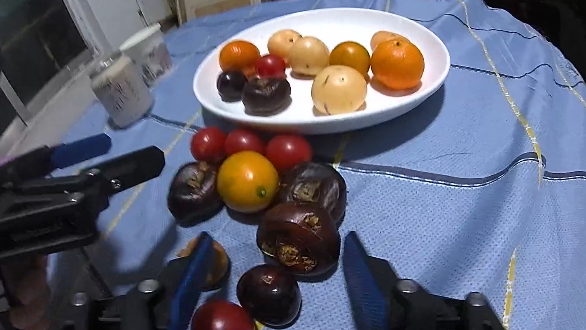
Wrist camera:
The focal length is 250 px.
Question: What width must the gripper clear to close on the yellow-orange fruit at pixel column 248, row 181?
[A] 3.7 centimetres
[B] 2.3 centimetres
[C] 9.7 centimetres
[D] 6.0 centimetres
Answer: [A] 3.7 centimetres

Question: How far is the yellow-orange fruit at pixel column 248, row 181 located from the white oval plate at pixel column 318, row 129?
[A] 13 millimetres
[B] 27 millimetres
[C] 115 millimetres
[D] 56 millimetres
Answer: [D] 56 millimetres

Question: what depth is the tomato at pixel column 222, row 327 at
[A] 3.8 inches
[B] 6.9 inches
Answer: [A] 3.8 inches

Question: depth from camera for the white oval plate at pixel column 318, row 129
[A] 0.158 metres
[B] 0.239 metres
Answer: [A] 0.158 metres

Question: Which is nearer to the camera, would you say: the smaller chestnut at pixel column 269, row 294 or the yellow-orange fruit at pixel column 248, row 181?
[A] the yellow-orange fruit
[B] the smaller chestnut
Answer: [B] the smaller chestnut

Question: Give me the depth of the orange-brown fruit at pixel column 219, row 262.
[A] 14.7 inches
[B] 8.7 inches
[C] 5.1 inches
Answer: [C] 5.1 inches

